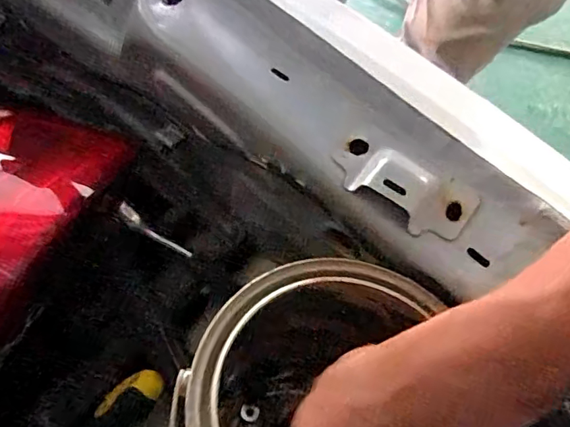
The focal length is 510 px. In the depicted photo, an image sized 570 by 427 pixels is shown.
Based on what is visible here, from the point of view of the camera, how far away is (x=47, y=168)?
0.44 meters

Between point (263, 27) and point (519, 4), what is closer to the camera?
point (263, 27)

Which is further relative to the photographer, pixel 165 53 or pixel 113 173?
pixel 113 173

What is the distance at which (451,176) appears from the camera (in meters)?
0.32

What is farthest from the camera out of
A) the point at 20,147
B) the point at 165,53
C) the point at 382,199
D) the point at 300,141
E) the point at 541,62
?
the point at 541,62

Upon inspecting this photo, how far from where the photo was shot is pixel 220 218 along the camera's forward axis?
47.7 cm

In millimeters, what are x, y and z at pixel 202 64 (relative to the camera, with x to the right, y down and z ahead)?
(-59, -107, 365)

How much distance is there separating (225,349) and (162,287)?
0.739 feet

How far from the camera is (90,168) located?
458mm

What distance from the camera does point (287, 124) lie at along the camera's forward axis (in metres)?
0.34

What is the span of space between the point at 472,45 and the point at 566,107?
82.8 cm

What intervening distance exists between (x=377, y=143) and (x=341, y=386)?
0.15 metres

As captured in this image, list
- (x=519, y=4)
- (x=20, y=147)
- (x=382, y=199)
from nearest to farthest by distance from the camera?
(x=382, y=199)
(x=20, y=147)
(x=519, y=4)

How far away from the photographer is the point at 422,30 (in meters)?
0.63

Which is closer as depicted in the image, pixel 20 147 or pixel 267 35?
pixel 267 35

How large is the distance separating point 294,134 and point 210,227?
0.17 metres

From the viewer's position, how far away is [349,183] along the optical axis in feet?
1.00

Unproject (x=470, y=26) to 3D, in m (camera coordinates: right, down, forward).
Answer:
(0.211, -0.213, 0.580)

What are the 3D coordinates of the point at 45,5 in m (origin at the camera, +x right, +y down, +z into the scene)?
(-0.211, -0.184, 0.446)

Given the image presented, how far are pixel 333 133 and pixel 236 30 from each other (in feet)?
0.35

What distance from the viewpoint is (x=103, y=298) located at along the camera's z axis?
1.479ft

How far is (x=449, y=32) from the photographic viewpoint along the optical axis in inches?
23.43

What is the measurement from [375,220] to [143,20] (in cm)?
22.9
